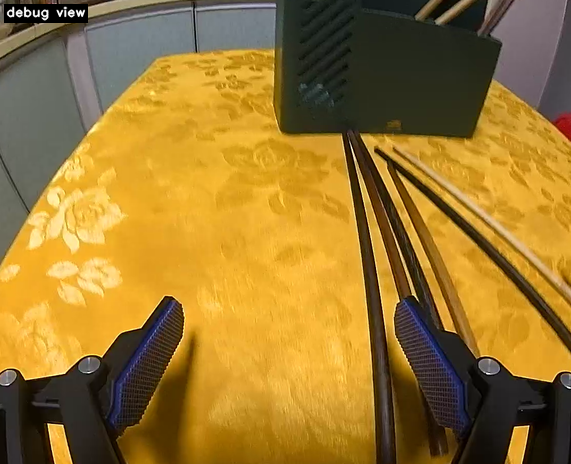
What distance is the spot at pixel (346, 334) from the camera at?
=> 14.1 cm.
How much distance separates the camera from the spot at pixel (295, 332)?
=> 14.2 cm.
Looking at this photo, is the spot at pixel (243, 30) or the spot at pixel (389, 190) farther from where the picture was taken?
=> The spot at pixel (243, 30).
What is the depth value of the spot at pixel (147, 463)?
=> 9.4 cm.
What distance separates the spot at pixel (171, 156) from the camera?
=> 23.7 cm.
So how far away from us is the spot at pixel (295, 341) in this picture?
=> 13.8 cm.
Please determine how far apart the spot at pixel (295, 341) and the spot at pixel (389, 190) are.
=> 13.2 cm.
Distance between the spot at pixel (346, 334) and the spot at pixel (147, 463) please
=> 10.7 cm.
